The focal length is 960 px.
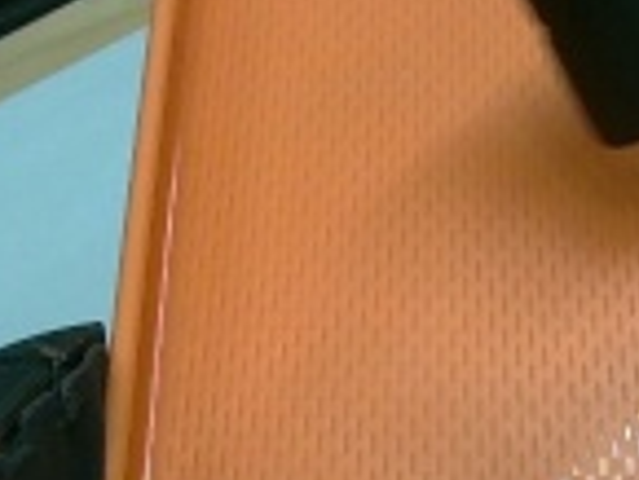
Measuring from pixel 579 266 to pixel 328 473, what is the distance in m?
0.034

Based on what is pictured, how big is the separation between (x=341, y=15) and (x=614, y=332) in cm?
4.8

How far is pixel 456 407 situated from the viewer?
93 mm

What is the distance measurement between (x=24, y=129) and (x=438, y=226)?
0.318 m

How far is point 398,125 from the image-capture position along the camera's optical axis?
0.350 feet

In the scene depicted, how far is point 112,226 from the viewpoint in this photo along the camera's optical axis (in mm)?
330

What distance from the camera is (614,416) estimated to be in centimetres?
9.1

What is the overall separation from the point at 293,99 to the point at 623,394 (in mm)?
48

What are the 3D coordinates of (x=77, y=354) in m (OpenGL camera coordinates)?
(-0.021, -0.010, -0.087)

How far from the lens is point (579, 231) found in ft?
0.328

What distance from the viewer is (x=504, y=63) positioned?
109 millimetres

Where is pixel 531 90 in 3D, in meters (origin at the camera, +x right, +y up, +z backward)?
(0.024, 0.017, -0.108)

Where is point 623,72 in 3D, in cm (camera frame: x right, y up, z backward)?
(3.0, 1.7, -9.6)

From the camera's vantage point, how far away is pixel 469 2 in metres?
0.114

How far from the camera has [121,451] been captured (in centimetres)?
8.9

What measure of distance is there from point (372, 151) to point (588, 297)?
0.092ft

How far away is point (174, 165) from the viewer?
105 millimetres

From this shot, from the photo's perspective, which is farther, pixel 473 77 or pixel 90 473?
pixel 473 77
